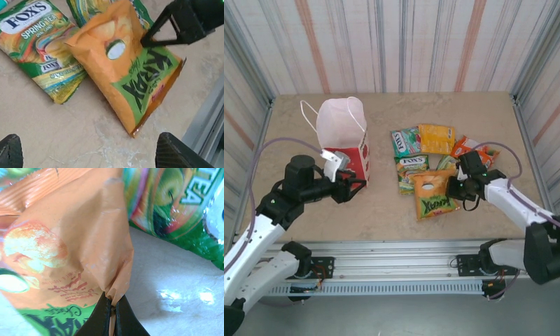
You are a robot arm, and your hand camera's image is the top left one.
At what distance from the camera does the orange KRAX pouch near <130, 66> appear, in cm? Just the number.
38.6
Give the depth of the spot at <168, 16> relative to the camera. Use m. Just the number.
0.365
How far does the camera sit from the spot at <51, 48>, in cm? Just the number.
35.9
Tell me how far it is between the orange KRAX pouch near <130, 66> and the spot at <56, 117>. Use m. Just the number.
0.132
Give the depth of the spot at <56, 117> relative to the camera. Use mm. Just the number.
344
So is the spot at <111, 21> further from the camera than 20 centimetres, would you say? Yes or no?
Yes
